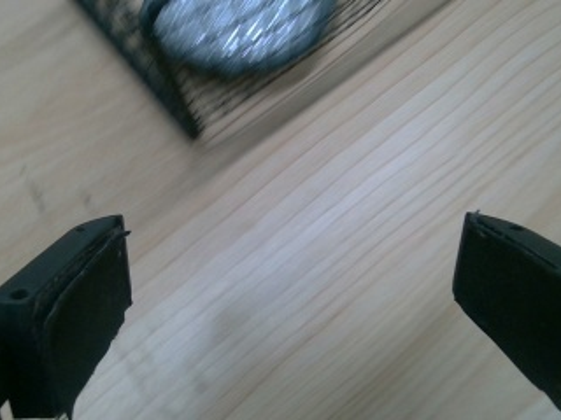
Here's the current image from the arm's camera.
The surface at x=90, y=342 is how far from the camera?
70 mm

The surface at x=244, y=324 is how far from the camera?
156 mm

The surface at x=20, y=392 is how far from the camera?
58 mm

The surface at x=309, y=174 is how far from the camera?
178 mm

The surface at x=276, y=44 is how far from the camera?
187 mm

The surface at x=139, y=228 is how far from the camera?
171 mm

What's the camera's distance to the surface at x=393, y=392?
146 mm

